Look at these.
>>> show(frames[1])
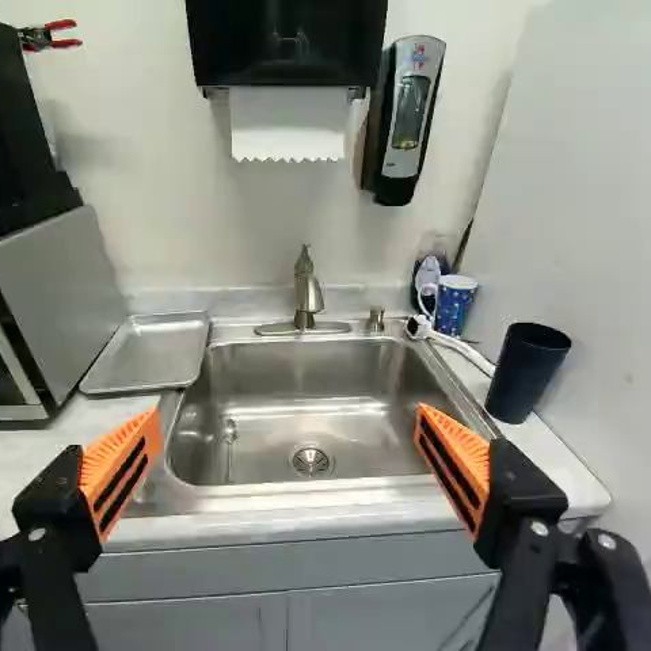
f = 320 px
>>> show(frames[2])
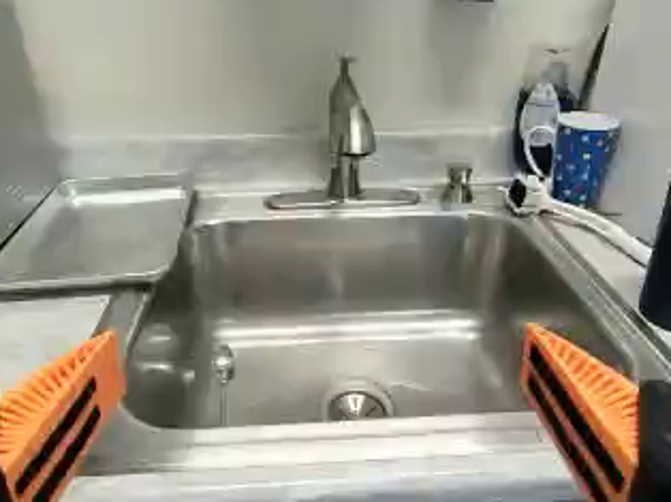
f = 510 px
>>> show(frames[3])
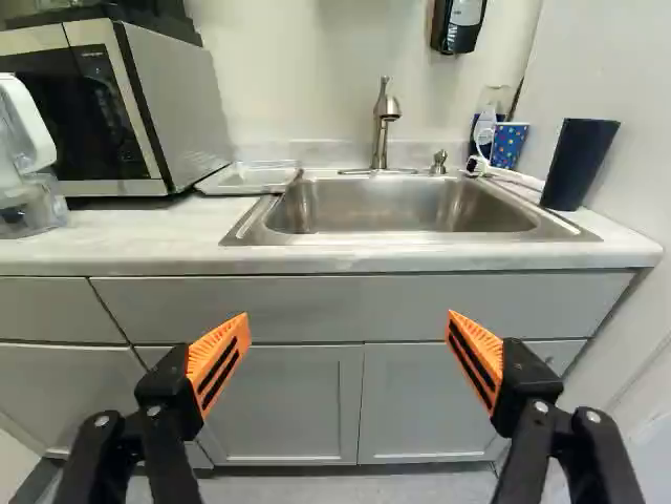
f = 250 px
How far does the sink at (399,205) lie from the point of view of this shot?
Roughly 80.9 cm

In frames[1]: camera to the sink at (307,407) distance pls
Roughly 89.0 cm

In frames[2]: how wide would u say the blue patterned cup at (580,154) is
Roughly 8.1 cm

